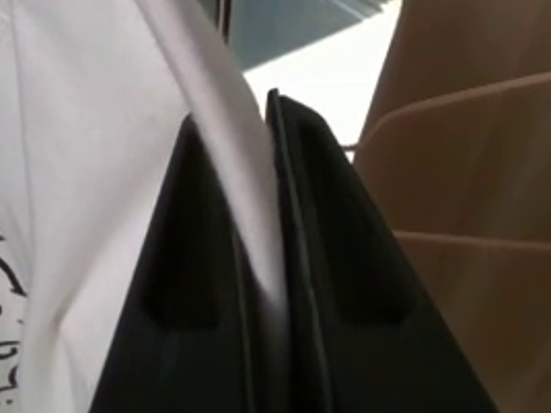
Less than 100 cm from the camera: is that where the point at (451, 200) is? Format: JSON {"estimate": true}
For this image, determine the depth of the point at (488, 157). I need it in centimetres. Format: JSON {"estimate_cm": 73.3}
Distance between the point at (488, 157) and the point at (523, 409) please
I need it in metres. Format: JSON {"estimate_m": 0.333}
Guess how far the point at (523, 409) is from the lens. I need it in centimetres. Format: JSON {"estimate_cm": 86.4}
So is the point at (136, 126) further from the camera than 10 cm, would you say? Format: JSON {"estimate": true}
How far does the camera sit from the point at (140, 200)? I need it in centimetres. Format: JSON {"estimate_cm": 14.9}
